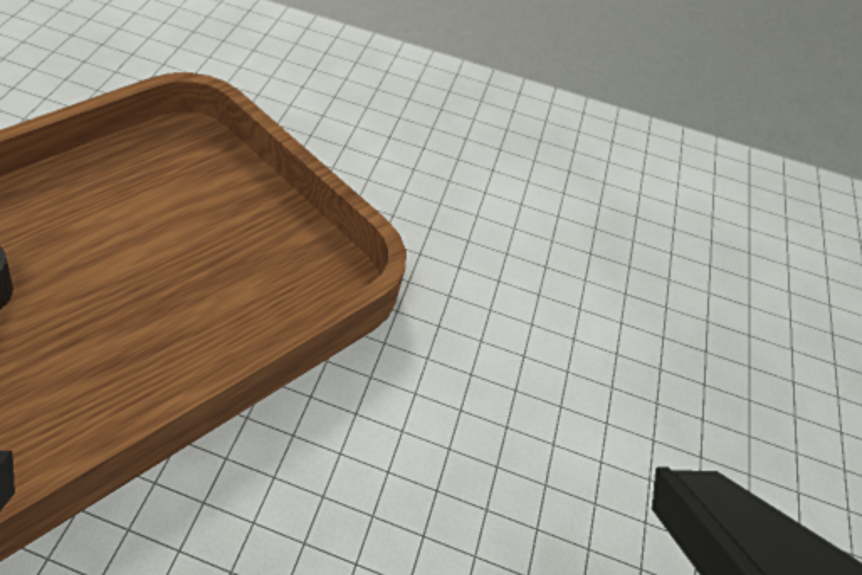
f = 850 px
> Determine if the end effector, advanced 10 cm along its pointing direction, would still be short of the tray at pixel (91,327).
Yes
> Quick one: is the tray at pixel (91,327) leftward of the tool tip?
Yes
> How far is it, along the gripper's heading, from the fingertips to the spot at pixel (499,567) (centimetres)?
About 9.2 cm
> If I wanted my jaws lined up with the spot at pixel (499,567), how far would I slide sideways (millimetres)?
Right by 43 mm
